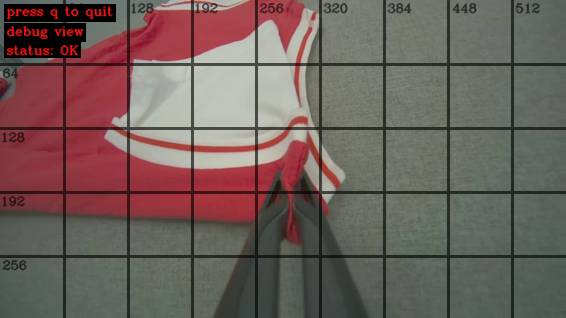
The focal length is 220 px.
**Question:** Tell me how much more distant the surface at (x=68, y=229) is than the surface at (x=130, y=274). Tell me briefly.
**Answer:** Around 2.2 cm deeper.

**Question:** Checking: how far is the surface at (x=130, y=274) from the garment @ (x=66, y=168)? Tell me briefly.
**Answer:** Somewhere around 9.6 cm.

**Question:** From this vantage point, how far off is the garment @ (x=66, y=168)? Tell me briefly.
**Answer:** 15.5 cm, roughly.

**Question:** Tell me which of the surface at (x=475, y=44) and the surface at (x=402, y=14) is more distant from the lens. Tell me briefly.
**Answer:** The surface at (x=402, y=14) is deeper.

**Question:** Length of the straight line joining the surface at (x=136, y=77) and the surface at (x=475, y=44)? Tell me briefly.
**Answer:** It comes to 24.1 cm.

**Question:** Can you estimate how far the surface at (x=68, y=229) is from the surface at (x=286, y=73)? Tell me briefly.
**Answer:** roughly 19.3 cm

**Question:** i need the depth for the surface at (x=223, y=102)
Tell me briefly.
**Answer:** 15.2 cm.

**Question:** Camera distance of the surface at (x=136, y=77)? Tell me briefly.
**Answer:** That's 16.2 cm.

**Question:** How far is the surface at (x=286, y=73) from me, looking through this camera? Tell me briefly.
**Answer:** Roughly 14.6 cm from the viewpoint.

